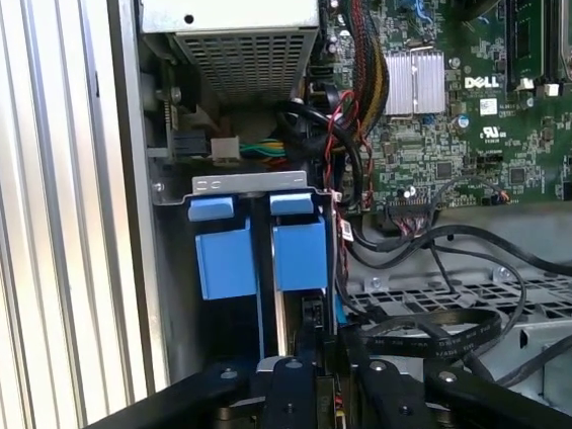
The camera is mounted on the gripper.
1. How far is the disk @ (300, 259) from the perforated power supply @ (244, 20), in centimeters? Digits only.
8.9
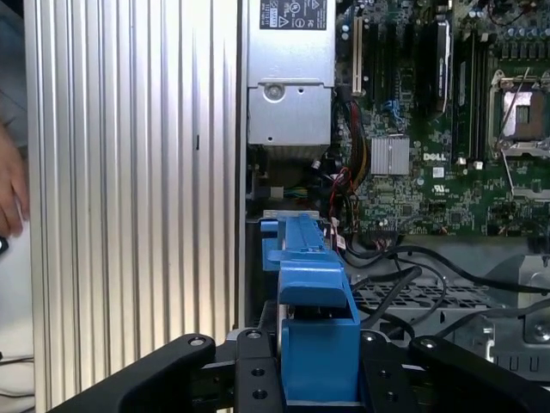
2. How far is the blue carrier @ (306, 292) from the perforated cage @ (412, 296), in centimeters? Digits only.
29.7
